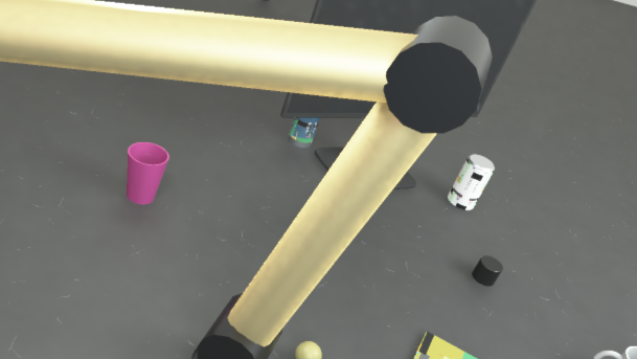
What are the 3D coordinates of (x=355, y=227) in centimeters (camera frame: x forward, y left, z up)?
(80.5, -4.2, -5.6)

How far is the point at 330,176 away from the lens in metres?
0.791

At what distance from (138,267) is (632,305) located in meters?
1.075

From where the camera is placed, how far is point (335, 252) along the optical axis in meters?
0.829

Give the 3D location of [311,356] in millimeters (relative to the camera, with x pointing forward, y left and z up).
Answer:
(1073, 11, -278)

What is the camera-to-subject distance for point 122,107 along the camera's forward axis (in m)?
1.577

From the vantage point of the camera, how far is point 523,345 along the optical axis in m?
1.318

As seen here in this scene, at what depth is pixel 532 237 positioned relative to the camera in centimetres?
166.2

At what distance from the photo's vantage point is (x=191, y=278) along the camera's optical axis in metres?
1.183

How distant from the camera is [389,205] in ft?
5.188

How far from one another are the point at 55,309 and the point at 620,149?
188.6 cm

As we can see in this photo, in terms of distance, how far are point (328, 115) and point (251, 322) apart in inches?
27.39

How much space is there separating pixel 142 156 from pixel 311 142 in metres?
0.498

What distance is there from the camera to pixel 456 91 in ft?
2.195

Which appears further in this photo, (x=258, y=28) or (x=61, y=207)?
(x=61, y=207)
